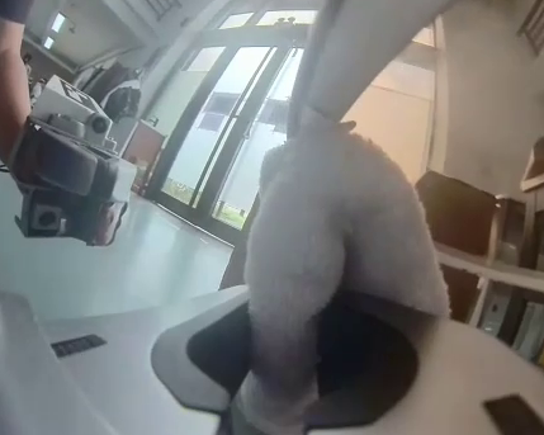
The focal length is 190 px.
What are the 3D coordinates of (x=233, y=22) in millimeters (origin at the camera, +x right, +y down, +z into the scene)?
(-724, -3300, 2288)

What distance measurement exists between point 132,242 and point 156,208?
3.614 ft

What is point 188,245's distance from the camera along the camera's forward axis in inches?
50.11

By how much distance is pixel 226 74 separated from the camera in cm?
207.4

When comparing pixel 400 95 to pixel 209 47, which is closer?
pixel 400 95

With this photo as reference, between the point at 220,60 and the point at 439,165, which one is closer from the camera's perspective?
the point at 439,165

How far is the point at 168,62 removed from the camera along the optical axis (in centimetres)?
228.9

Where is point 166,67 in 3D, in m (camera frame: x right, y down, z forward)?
(-1.739, -2.319, 2.320)

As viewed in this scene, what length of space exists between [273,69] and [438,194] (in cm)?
224.9

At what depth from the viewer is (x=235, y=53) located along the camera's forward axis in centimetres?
208.4

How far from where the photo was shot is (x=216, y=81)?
82.08 inches

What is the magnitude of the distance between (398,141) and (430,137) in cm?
29.6

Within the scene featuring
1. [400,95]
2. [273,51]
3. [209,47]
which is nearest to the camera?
[400,95]

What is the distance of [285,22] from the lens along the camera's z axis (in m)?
1.873

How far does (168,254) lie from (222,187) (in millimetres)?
998

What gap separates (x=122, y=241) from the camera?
865 millimetres

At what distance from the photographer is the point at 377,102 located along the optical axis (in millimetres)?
1523

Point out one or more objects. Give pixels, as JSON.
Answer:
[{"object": "cloth", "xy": [332, 235]}]
